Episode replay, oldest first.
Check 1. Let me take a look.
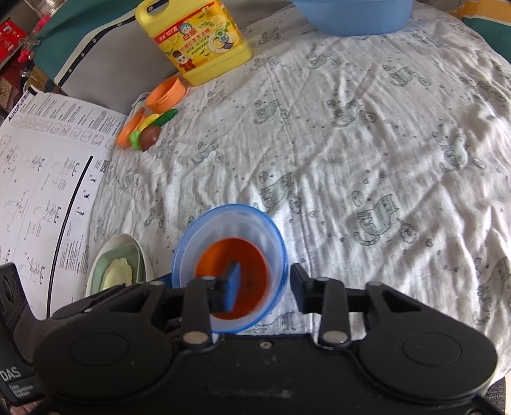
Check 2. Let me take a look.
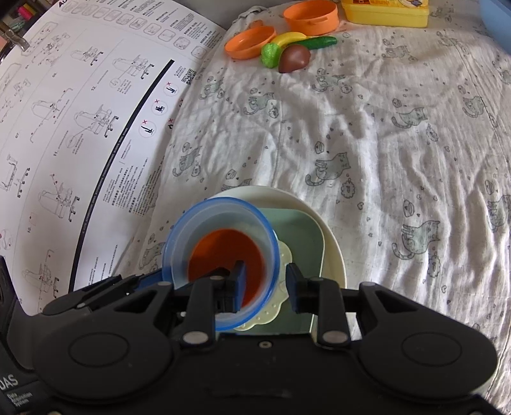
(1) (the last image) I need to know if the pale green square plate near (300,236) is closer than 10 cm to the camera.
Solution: No.
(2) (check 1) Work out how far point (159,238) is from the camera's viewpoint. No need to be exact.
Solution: About 28 cm.
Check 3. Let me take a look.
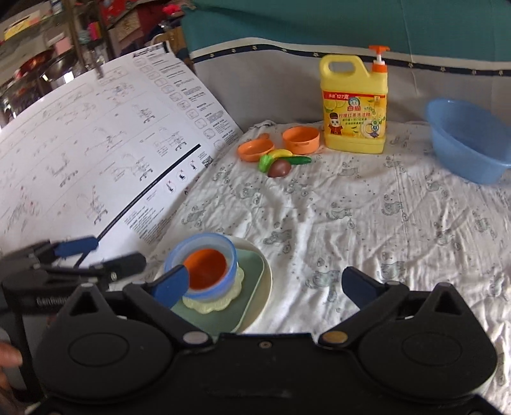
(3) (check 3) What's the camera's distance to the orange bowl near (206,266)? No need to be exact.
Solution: About 32 cm.
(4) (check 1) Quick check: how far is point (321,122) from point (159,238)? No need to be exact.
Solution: About 25 cm.
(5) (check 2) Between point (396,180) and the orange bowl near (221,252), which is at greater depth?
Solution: Point (396,180).
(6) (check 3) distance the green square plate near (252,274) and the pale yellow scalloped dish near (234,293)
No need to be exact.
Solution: About 4 cm.
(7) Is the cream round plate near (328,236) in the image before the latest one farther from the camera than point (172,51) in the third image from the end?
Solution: No.
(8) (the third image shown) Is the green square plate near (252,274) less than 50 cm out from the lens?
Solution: Yes.
